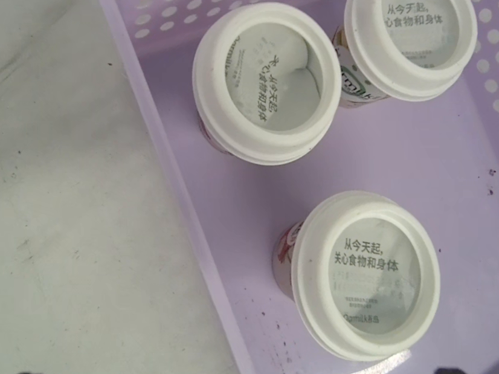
A grasp on the yogurt cup at (354,261) requires a jaw opening of about 6.8 centimetres.
